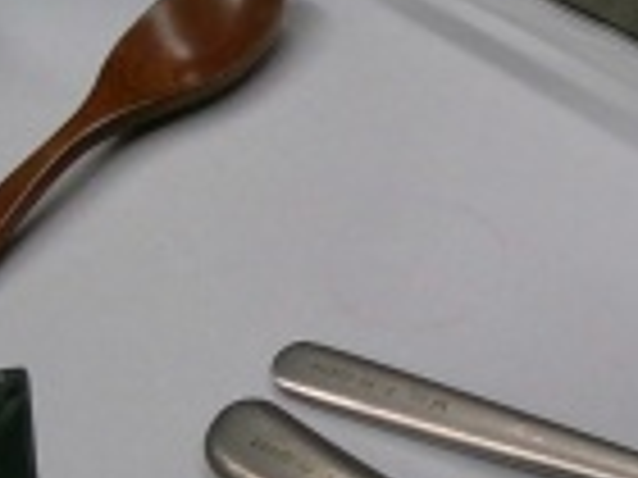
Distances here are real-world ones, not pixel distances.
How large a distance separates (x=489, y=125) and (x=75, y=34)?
13.6cm

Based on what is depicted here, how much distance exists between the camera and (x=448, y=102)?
0.25 metres

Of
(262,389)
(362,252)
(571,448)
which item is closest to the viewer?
(571,448)

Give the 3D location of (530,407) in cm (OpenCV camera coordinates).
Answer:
(4.0, 3.1, 18.0)

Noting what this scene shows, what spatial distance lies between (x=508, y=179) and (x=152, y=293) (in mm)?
84

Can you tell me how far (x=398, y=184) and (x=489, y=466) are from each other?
8.2 centimetres

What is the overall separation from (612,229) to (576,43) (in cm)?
7.2

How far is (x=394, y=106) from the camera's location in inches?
10.05

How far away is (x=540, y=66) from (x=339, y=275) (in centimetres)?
8.5

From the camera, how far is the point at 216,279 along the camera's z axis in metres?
0.22

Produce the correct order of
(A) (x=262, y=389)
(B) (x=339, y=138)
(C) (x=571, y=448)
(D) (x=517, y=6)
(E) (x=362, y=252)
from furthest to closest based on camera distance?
(D) (x=517, y=6) > (B) (x=339, y=138) > (E) (x=362, y=252) > (A) (x=262, y=389) > (C) (x=571, y=448)

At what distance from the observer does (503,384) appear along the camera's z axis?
18.5 cm

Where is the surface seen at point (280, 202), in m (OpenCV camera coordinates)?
(-0.008, -0.008, 0.236)

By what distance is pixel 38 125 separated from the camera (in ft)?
0.91

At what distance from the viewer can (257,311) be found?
0.21 meters

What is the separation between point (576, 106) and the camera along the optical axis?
0.793 feet

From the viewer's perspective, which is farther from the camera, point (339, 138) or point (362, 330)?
point (339, 138)

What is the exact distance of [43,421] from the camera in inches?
7.93

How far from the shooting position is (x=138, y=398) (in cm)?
20.1

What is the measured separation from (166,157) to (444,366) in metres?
0.10

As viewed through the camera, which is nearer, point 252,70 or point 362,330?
point 362,330

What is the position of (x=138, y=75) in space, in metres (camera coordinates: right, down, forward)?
(-0.045, -0.041, 0.264)

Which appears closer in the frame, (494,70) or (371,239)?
(371,239)
